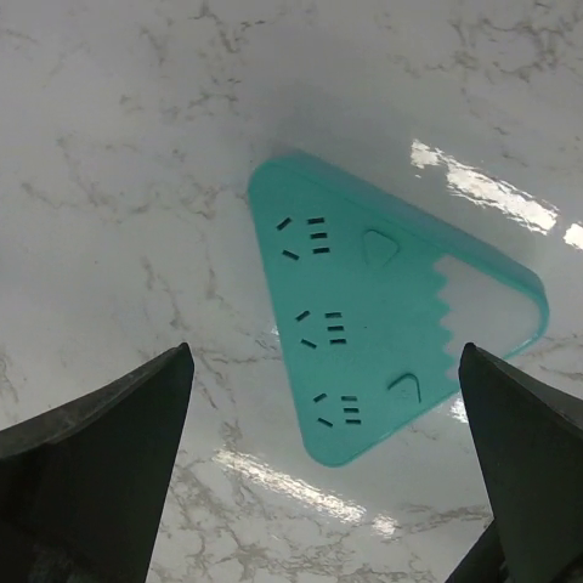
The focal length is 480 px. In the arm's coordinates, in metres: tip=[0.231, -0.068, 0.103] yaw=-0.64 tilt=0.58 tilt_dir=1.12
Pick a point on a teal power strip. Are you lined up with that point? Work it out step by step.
Teal power strip: pixel (350, 254)
Spot straight below the gripper: (341, 302)
Error right in the picture ≈ 0.004 m
Error up in the picture ≈ 0.022 m
Picture right, in the arm's axes = (cos(yaw), sin(yaw)) = (cos(-0.64), sin(-0.64)) = (0.802, -0.597)
Picture up, in the arm's axes = (-sin(yaw), cos(yaw)) = (0.597, 0.802)
Move = error right * picture right + error up * picture up = 0.004 * (0.802, -0.597) + 0.022 * (0.597, 0.802) = (0.016, 0.015) m
Goal = tip + move = (0.231, -0.068) + (0.016, 0.015) = (0.247, -0.053) m
Length of the move = sqrt(0.016^2 + 0.015^2) = 0.022 m
Lined up (within 0.02 m)? 0.022 >= 0.02, so no
